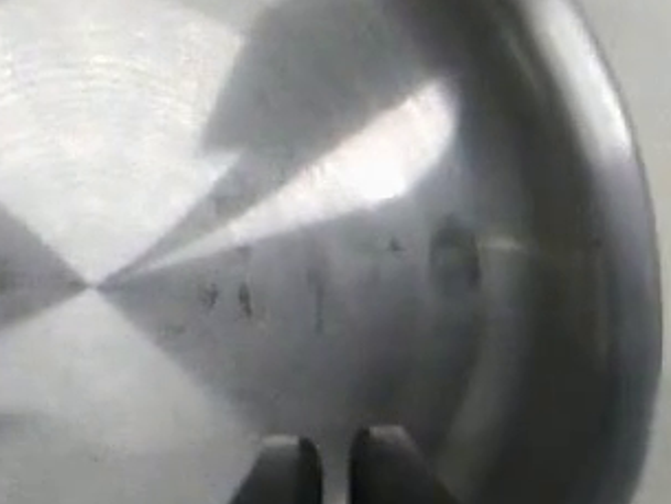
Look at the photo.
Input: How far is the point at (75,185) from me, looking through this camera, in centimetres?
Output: About 19.1 centimeters.
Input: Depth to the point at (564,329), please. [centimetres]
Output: About 16.9 centimeters.
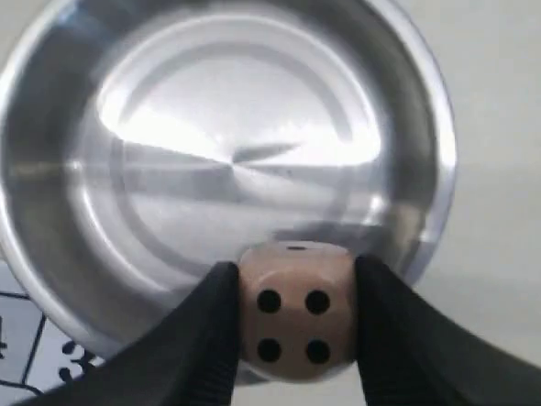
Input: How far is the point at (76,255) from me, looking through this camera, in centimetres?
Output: About 20.4 centimeters.
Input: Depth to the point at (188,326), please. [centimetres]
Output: About 8.4 centimeters.
